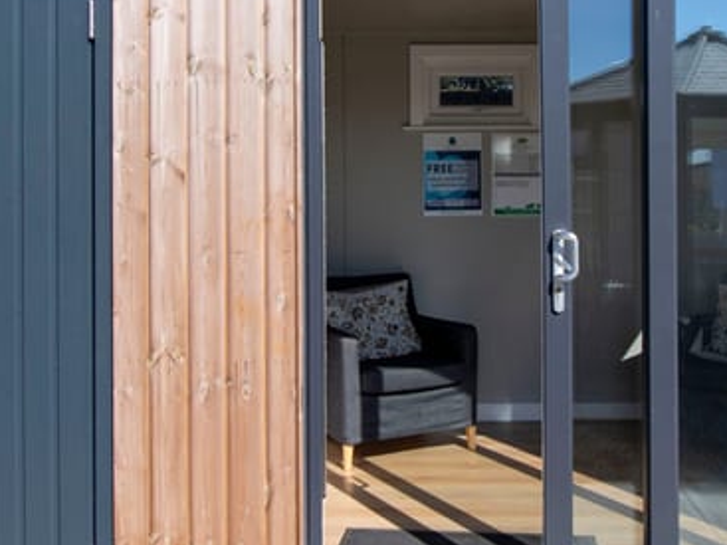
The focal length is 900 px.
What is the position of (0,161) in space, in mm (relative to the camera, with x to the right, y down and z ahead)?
(-1016, -321, 2685)

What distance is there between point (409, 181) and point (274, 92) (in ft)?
9.60

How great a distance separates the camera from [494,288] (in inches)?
214

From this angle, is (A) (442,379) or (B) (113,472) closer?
(B) (113,472)

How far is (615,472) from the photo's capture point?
8.47 feet

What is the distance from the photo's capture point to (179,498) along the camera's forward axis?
2.66 m

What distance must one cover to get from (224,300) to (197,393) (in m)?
0.28

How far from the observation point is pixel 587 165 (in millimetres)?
2516

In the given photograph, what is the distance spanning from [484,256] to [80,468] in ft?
10.5

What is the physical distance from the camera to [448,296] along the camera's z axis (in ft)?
18.0

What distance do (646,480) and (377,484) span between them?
1.87 meters

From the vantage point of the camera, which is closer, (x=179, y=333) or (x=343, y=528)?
(x=179, y=333)

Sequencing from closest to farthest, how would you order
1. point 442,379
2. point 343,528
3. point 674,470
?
1. point 674,470
2. point 343,528
3. point 442,379

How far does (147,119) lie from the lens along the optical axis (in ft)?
8.56

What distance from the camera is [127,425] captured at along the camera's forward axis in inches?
105

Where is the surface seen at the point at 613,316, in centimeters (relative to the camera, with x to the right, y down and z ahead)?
(72, 12, 253)

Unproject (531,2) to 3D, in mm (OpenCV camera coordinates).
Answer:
(930, -1480, 4791)

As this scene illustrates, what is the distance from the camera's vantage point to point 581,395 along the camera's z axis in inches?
99.8

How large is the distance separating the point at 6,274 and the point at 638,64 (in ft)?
6.23

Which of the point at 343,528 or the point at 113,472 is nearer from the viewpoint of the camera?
the point at 113,472

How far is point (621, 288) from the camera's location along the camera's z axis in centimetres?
253

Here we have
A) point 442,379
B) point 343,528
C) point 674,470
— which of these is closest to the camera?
point 674,470

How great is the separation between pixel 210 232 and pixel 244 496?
75cm
